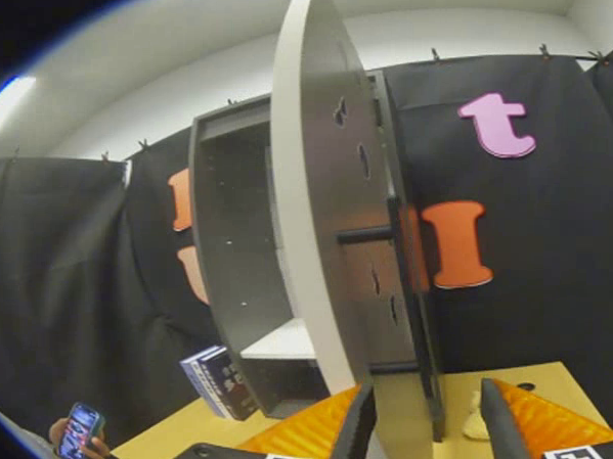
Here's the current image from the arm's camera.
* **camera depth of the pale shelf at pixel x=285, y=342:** 71.0 centimetres
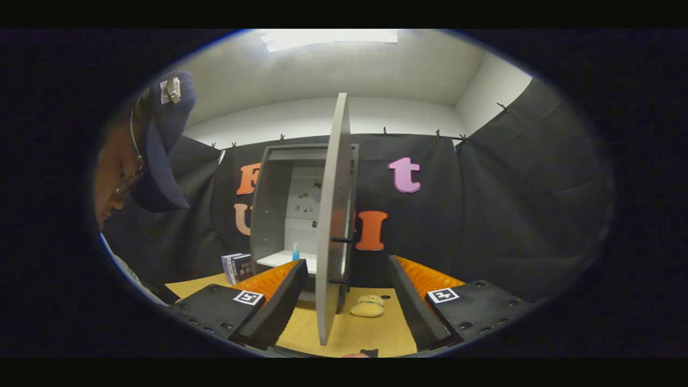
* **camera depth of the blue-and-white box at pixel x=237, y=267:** 67.6 centimetres
